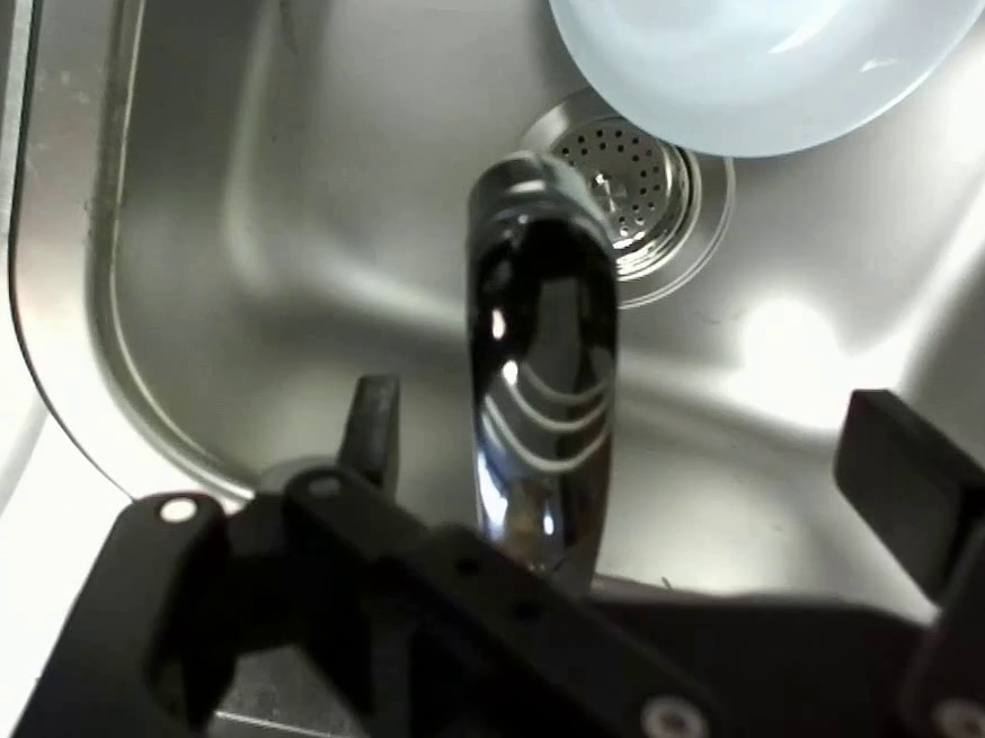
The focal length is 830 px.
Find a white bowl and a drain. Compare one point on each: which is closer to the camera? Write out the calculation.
White bowl: pixel (754, 35), depth ~ 38.5 cm
Drain: pixel (659, 187), depth ~ 43.6 cm
Comparison: 38.5 < 43.6
Answer: white bowl
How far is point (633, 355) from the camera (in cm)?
47.9
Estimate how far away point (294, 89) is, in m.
0.39
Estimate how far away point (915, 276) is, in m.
0.45
